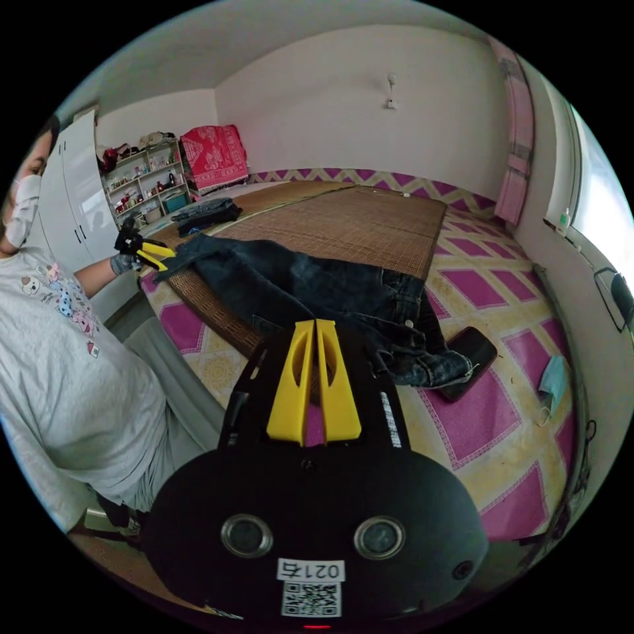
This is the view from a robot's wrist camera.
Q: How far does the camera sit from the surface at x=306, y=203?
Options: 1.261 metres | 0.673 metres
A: 1.261 metres
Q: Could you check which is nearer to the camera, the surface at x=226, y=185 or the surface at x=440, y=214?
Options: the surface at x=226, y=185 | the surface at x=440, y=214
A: the surface at x=440, y=214
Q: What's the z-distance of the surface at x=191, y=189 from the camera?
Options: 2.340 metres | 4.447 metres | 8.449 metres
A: 2.340 metres
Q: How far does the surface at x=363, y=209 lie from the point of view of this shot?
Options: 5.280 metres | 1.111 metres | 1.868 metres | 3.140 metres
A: 1.111 metres
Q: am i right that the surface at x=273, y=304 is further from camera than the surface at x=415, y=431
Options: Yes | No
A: Yes
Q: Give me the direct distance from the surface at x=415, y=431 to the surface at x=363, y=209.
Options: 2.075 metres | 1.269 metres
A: 1.269 metres
